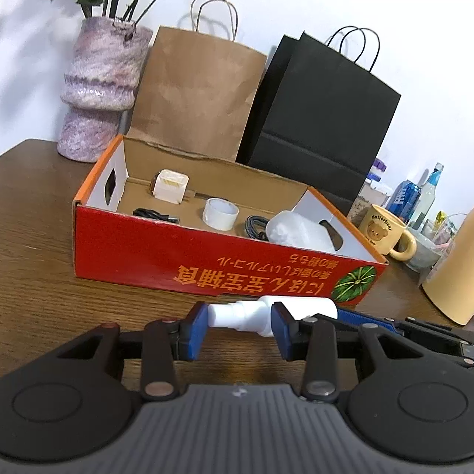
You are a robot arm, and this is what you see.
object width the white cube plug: 4.7 cm
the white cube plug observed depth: 36.4 cm
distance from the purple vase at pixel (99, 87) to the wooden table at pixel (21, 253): 27.2 cm
